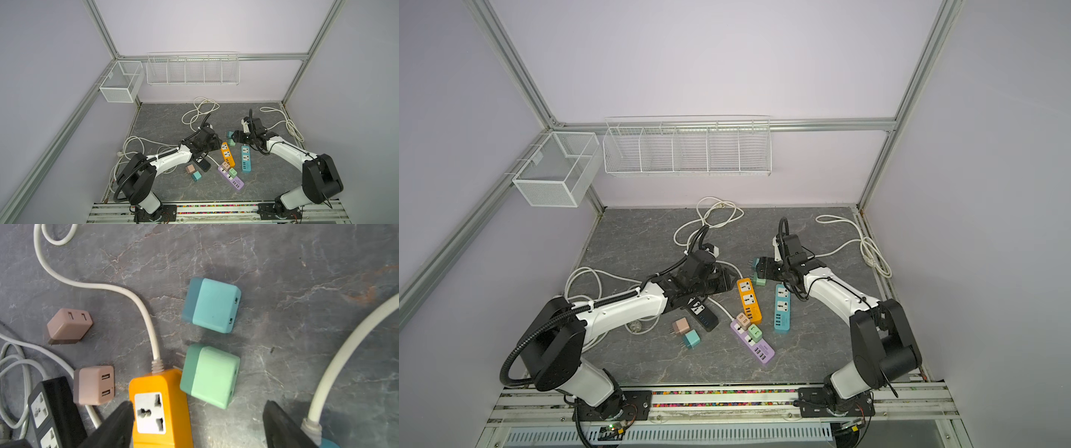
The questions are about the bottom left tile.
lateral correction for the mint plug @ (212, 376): Right 14 mm.
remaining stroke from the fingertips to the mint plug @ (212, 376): 50 mm.
